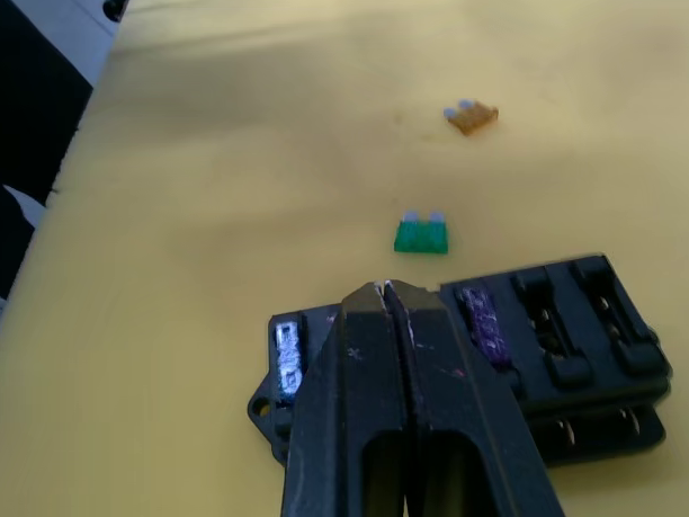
Range to the amber fuse near (471, 116)? (Unit: millimeters)

192

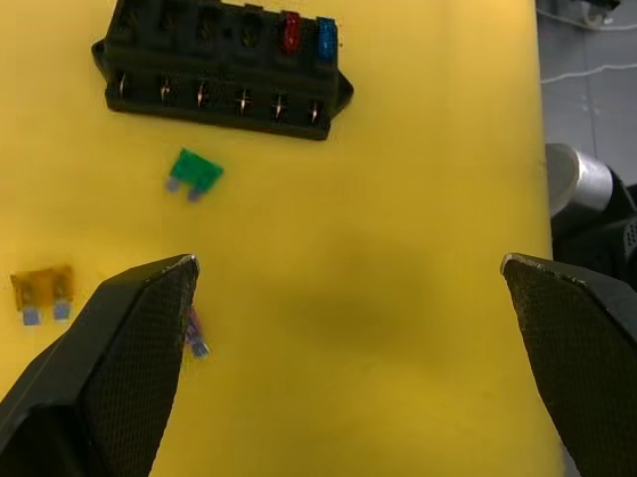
Range to the green fuse near (195, 171)? (Unit: millimeters)

175

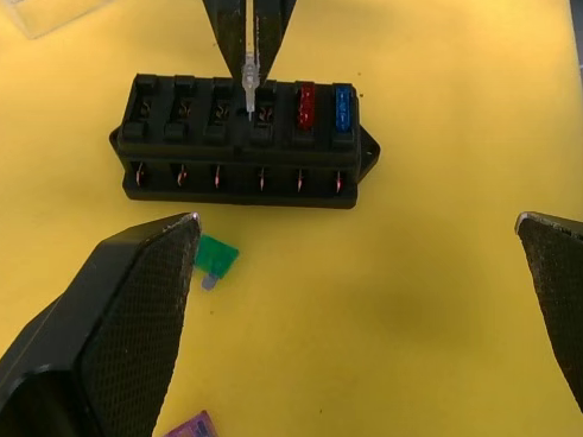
Range to pixel (115, 259)? (Unit: millimeters)

73

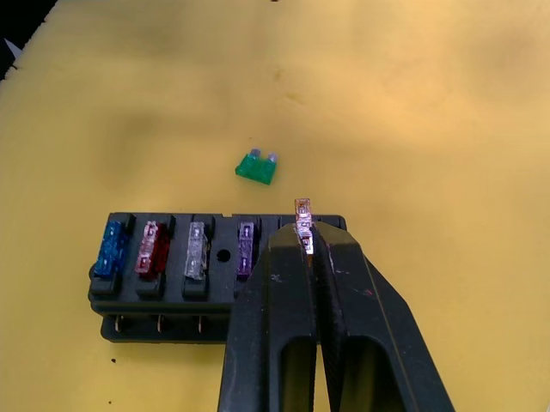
Range to pixel (262, 35)? (Unit: millimeters)

223

